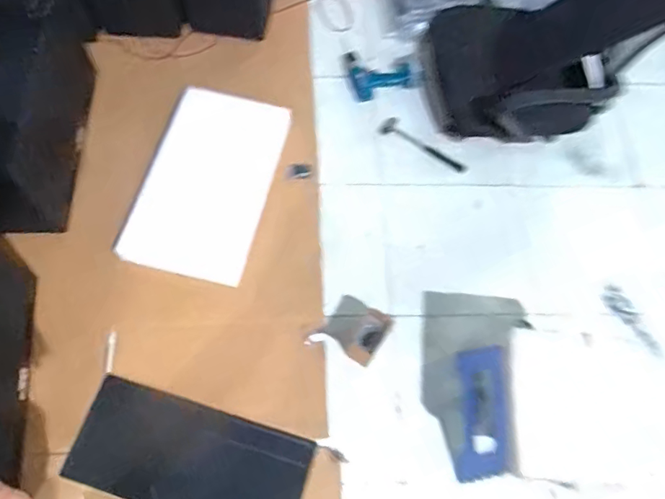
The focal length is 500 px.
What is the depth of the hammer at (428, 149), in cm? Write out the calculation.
Edge pixels: (380, 125), (466, 168)
True size across the line of sight ≈ 29.0 cm
Size in the image = sqrt((466 - 380)^2 + (168 - 125)^2) = 96 px
Distance from the camera = focal length * true size / size in the image = 500 * 29.0 / 96 = 151.0 cm
